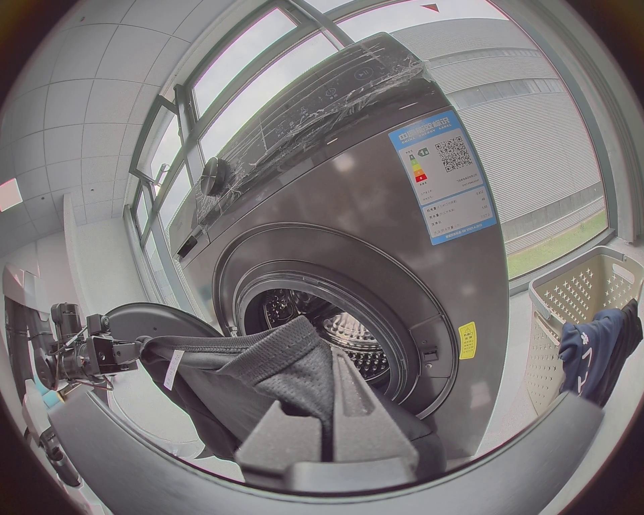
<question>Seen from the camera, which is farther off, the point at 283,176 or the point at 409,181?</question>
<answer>The point at 283,176.</answer>
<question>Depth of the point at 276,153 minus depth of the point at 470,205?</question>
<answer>2.0 inches.</answer>
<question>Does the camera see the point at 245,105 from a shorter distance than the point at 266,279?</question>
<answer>No.</answer>
